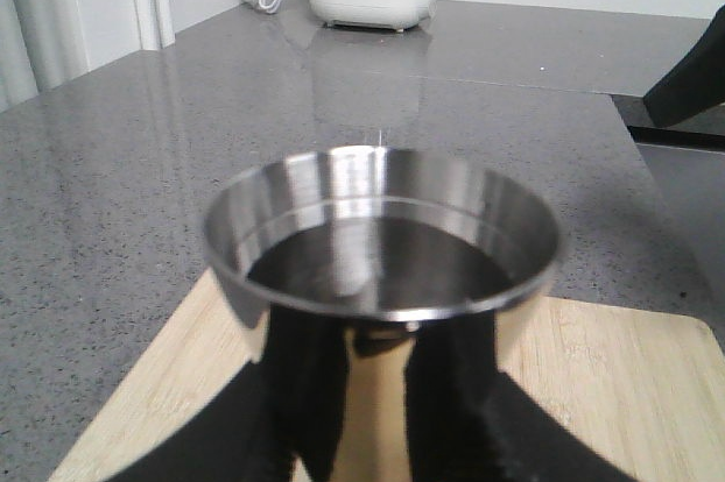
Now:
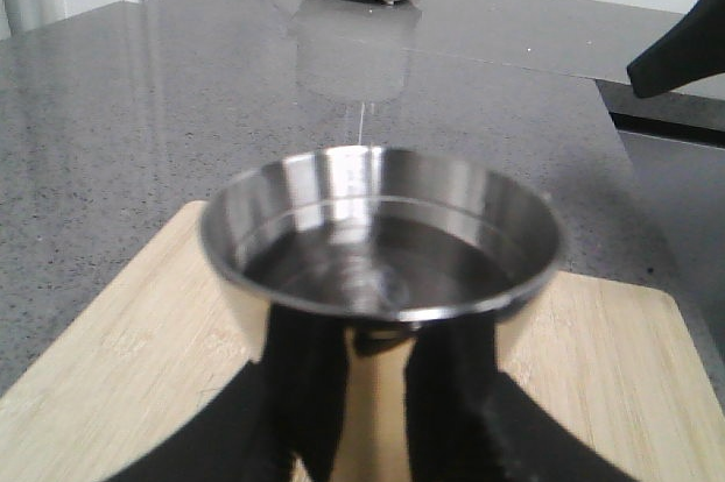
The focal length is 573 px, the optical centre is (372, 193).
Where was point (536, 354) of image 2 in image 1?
[574, 393]
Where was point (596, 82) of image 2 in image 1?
[612, 97]
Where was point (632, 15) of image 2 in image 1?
[643, 24]
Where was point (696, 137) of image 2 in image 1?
[718, 146]
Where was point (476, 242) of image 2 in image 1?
moved
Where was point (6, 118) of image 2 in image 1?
[40, 177]
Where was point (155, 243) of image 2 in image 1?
[192, 299]
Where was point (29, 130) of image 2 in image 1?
[63, 188]
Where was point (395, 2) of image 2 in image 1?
[405, 30]
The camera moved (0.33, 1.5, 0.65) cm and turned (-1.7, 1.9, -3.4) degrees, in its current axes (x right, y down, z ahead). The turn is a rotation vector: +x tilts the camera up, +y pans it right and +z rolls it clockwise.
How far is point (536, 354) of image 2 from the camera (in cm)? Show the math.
In image 1: (574, 393)
Lens distortion: small
With the camera's turn undone = (574, 393) rotated by (1.7, -1.9, 3.4) degrees = (540, 383)
Disparity in y = 383 - 354 = 29 px
Pixels from centre = 383 - 193 = 190 px
Depth = (focal length * move down - pixels from centre * move ahead) / disparity = (573 * 1.5 - 190 * 0.65) / 29 = (859.5 - 123.5) / 29 = 736 / 29 = 25.4 cm
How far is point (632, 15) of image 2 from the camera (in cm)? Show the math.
In image 1: (643, 24)
Lens distortion: small
With the camera's turn undone = (643, 24) rotated by (1.7, -1.9, 3.4) degrees = (632, 24)
Disparity in y = 24 - 15 = 9 px, too small to triangulate
Depth by eye ~ 114.8 cm
